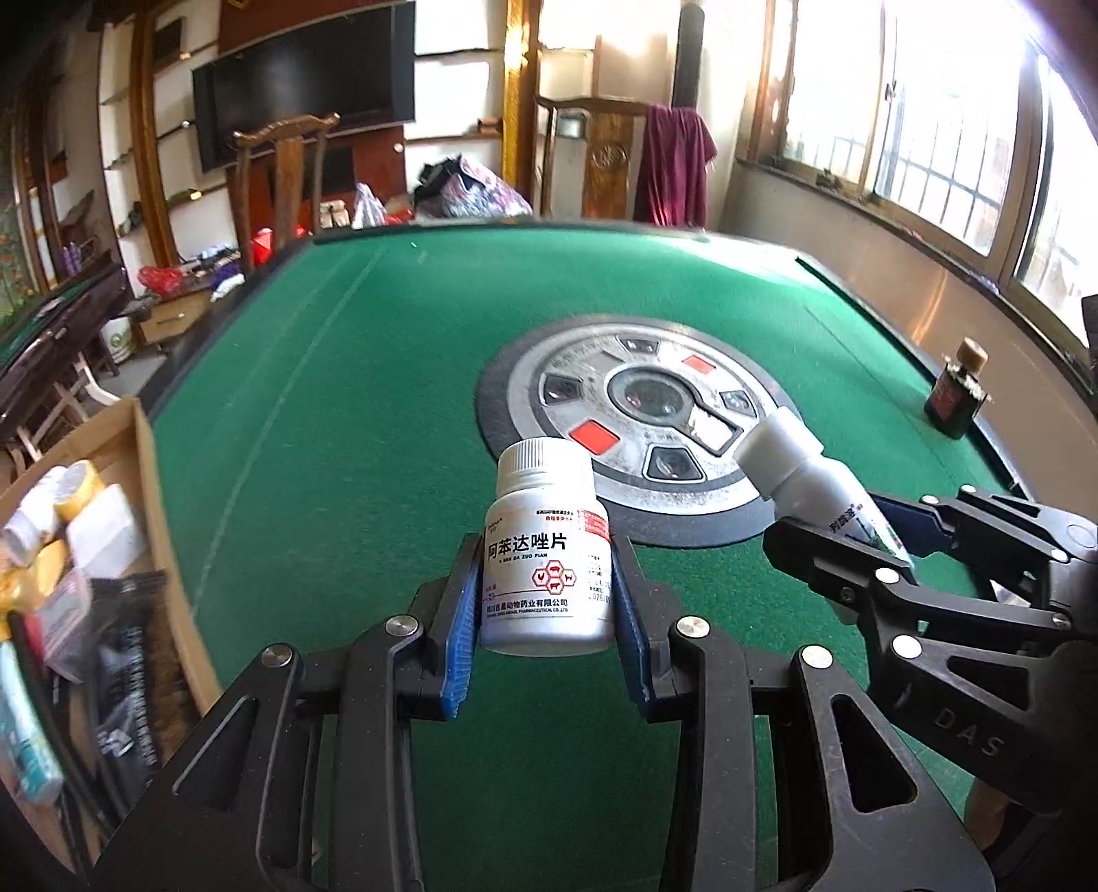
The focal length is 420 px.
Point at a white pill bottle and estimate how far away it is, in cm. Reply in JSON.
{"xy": [547, 556], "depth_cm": 9.5}
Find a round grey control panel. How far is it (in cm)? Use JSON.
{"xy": [652, 419], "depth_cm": 26.0}
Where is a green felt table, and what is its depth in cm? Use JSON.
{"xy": [344, 426], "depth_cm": 24.4}
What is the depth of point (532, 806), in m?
0.110
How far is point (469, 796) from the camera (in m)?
0.111
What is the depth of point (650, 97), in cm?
142.3
